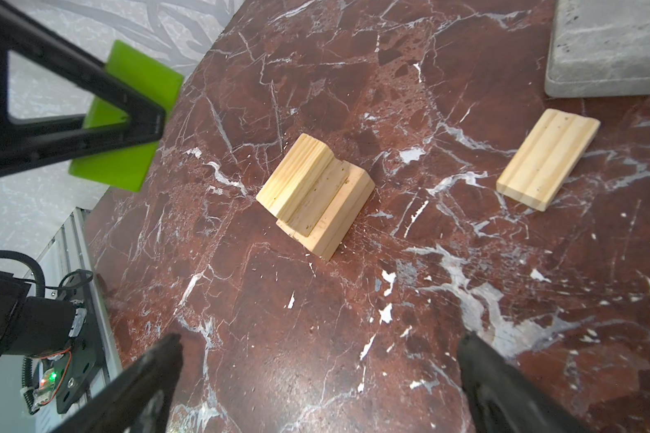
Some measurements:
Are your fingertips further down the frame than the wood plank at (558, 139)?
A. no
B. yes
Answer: B. yes
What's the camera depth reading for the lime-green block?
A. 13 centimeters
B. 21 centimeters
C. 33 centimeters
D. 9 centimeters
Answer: A. 13 centimeters
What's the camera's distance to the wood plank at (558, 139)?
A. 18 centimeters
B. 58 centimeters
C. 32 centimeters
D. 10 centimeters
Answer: A. 18 centimeters
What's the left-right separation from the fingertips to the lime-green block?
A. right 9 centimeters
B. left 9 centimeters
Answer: B. left 9 centimeters
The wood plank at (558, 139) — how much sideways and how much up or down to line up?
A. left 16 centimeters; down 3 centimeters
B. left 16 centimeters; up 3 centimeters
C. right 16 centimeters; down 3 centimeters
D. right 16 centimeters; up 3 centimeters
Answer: D. right 16 centimeters; up 3 centimeters
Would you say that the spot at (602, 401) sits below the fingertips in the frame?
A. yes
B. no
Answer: A. yes
